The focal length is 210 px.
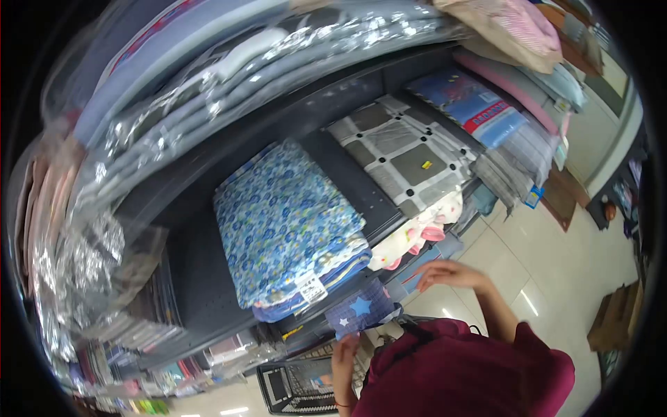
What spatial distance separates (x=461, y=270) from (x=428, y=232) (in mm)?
342

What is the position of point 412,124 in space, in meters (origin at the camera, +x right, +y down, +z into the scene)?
(0.206, -0.204, 0.488)

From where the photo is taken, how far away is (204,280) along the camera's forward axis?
43.7 cm

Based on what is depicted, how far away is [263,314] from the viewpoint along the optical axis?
32.2 centimetres

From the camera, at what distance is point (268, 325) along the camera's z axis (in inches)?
23.80

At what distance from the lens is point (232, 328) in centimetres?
36.5

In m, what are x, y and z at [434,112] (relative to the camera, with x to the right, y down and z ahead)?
(0.288, -0.259, 0.505)

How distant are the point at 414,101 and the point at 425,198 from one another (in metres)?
0.327

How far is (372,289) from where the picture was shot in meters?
0.800

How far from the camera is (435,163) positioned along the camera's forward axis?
419 mm

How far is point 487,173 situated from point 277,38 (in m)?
0.885

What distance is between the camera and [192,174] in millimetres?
118

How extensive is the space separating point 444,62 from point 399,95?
0.939 feet

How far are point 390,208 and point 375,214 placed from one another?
0.108 feet

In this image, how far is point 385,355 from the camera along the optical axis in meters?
0.456

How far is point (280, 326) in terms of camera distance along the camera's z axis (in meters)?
0.623

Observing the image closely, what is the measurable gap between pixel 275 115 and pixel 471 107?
1.915 ft

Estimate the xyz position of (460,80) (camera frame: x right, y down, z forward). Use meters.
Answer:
(0.424, -0.407, 0.511)
